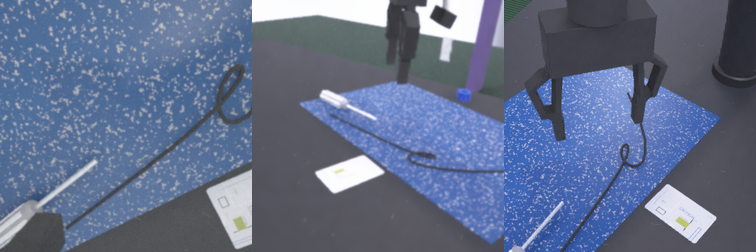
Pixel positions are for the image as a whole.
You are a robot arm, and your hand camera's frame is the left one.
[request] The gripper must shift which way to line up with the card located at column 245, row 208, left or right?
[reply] Right
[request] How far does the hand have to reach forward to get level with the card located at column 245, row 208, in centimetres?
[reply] 12.3 centimetres
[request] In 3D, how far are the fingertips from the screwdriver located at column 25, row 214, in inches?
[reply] 7.1 inches
